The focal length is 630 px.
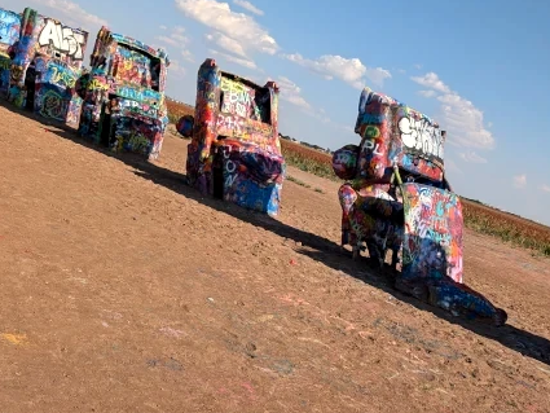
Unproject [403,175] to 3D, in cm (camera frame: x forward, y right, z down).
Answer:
(979, 202, -49)

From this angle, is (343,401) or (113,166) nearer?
(343,401)

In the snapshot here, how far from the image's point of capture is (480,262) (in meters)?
15.8

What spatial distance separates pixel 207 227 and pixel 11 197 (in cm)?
254

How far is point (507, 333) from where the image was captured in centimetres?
769

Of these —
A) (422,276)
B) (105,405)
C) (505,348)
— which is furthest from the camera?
(422,276)

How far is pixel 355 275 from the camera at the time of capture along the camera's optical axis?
8.51 metres

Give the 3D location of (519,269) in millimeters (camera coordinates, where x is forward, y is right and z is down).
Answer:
(16524, 6627, 1722)

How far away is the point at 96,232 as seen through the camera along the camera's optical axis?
6703 mm

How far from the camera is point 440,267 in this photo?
27.6 feet

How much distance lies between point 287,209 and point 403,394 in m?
9.37

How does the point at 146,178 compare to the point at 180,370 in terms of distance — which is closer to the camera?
the point at 180,370

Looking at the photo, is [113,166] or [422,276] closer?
[422,276]

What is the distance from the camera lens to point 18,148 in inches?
400

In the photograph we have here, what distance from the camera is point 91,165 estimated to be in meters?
10.9

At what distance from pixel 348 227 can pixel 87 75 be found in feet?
26.0

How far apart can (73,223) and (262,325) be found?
2558 millimetres

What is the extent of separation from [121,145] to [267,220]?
14.9ft

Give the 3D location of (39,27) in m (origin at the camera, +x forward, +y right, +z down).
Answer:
(18.57, -6.57, -5.03)

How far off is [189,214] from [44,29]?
1228cm

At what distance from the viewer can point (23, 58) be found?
59.5ft

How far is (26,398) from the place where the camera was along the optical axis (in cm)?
326

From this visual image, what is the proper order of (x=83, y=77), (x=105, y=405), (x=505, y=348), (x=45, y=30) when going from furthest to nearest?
(x=45, y=30)
(x=83, y=77)
(x=505, y=348)
(x=105, y=405)
